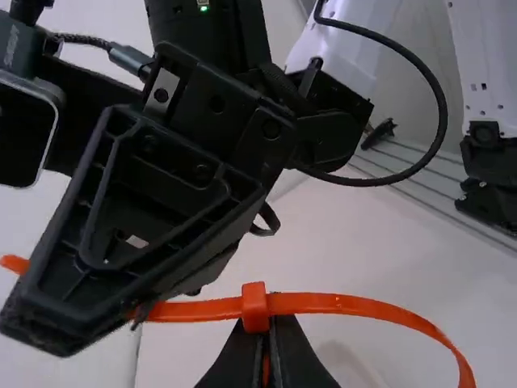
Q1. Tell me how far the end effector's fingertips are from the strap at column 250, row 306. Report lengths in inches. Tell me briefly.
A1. 1 inch away.

